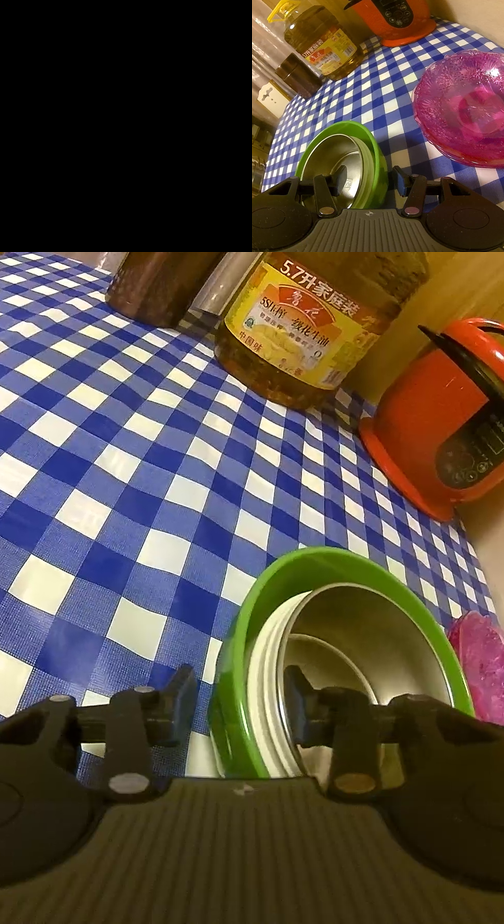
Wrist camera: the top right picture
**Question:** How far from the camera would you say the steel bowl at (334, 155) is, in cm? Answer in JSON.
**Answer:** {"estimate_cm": 18.2}

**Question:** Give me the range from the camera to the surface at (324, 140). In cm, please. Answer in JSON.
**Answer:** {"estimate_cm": 16.7}

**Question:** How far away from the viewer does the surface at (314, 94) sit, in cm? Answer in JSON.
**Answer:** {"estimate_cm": 54.2}

